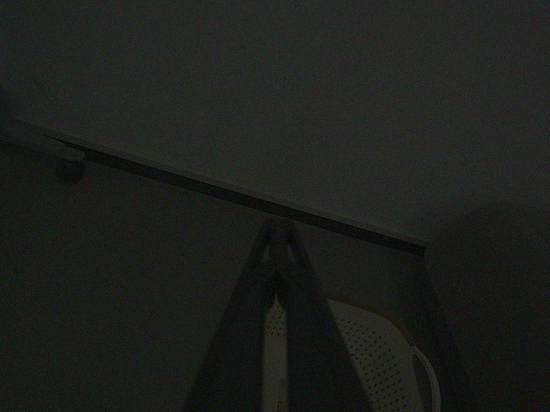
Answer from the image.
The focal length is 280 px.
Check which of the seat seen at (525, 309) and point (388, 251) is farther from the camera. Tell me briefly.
Point (388, 251) is more distant.
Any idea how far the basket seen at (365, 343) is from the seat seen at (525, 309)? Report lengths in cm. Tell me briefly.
Close to 26.7 centimeters.
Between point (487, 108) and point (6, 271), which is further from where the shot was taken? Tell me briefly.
Point (487, 108) is further away.
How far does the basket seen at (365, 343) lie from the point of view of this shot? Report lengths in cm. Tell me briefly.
I'd say 50.7 centimeters.
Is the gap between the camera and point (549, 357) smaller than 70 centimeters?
Yes.
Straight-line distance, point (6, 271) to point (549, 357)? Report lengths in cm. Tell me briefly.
Straight line: 89.3 centimeters.
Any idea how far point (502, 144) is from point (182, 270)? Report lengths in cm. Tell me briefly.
Straight line: 77.2 centimeters.
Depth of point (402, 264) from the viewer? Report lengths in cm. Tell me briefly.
I'd say 79.6 centimeters.
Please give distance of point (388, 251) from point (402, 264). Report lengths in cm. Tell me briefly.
They're about 5.3 centimeters apart.
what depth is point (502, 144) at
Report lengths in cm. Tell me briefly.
61.8 centimeters.
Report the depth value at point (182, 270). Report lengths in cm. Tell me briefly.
It's 57.9 centimeters away.
